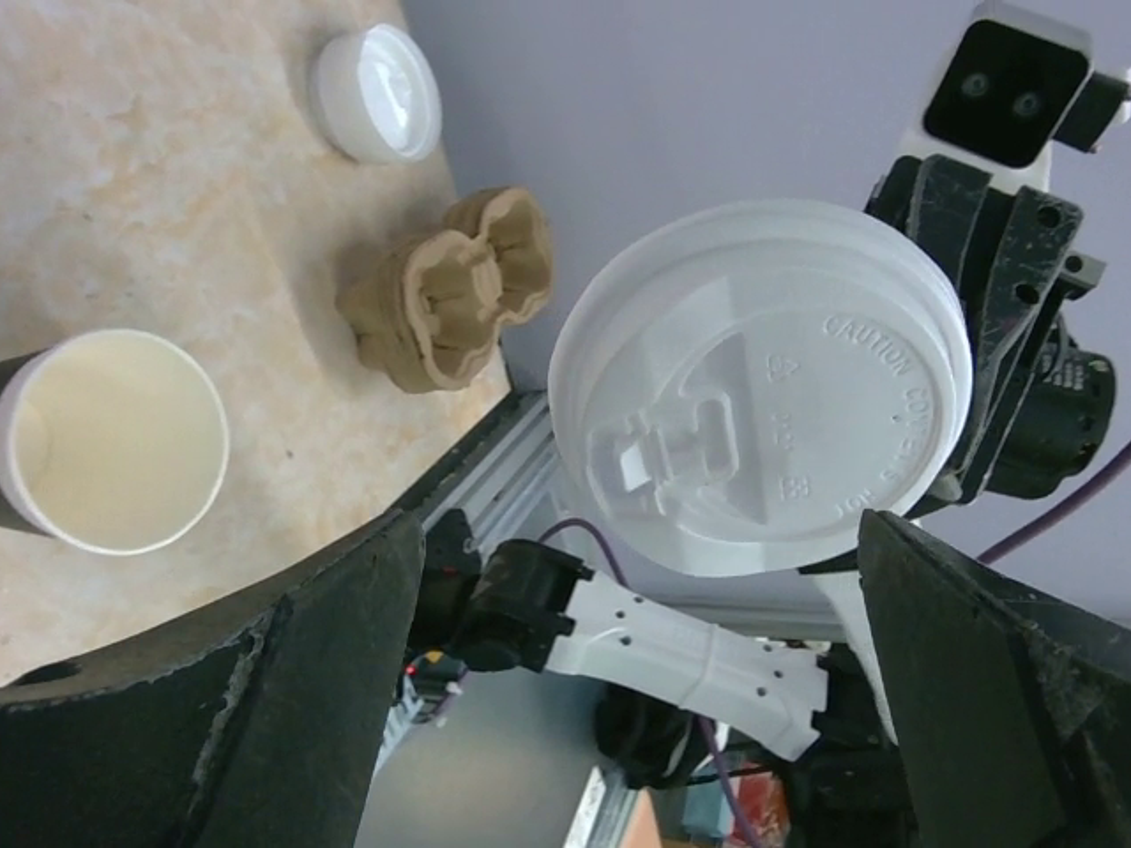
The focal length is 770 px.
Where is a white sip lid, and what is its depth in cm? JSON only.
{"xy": [762, 363], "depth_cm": 15.1}
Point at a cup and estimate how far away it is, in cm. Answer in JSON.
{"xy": [59, 442], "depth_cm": 36.7}
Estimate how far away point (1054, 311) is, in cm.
26.2
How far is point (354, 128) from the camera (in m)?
0.53
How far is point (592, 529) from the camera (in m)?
0.90
